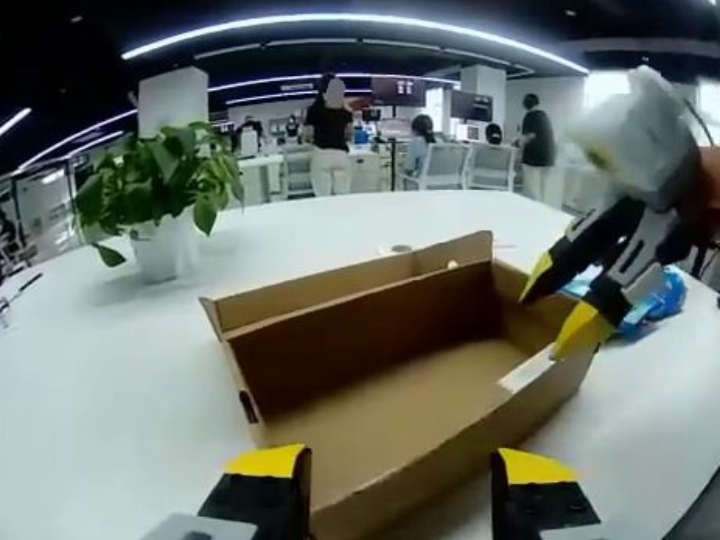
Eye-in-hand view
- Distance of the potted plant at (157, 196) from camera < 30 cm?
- Nope
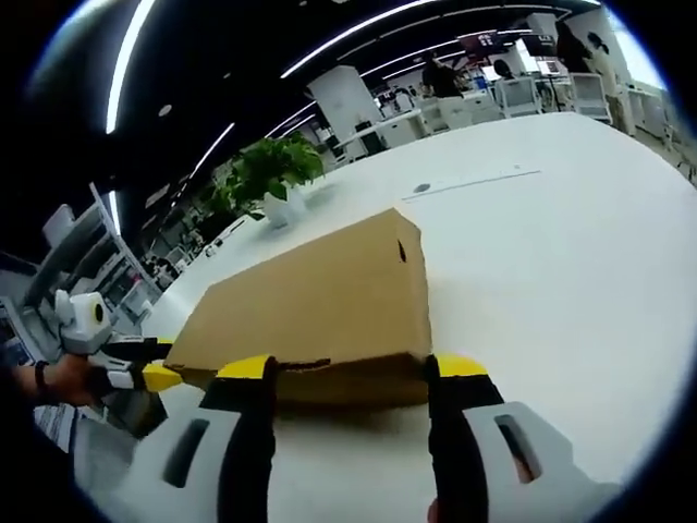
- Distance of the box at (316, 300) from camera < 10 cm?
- Nope
